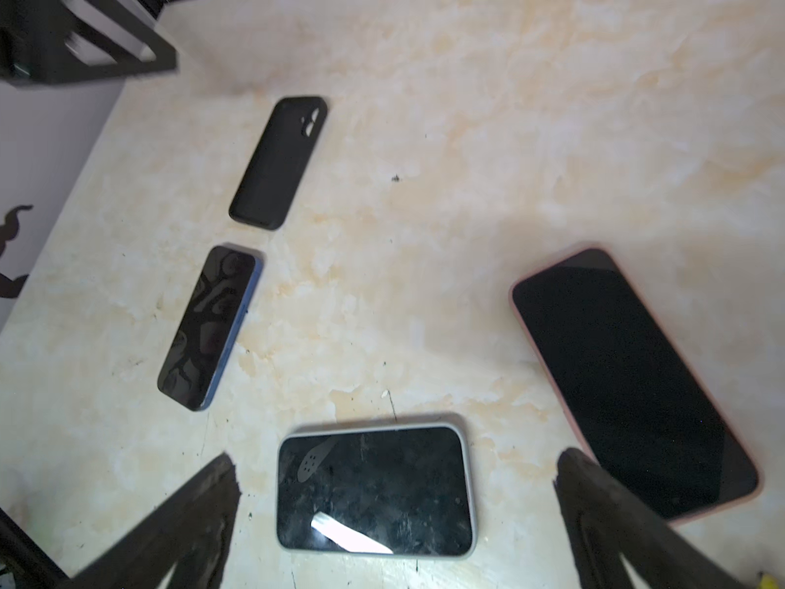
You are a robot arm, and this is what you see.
Someone meant to say 'the right one' of the pink-cased phone at 632,382 and the blue-edged dark phone at 208,327, as the camera sees them, but said 'the left one' by mistake. Which did they intend, the pink-cased phone at 632,382 or the blue-edged dark phone at 208,327?
the pink-cased phone

Counting the blue-edged dark phone at 208,327 and the pink-cased phone at 632,382, how many lie further left in the image than the pink-cased phone at 632,382: none or one?
one

If someone denied that the pink-cased phone at 632,382 is nearer the camera than the blue-edged dark phone at 208,327, would they be right or wrong?
wrong

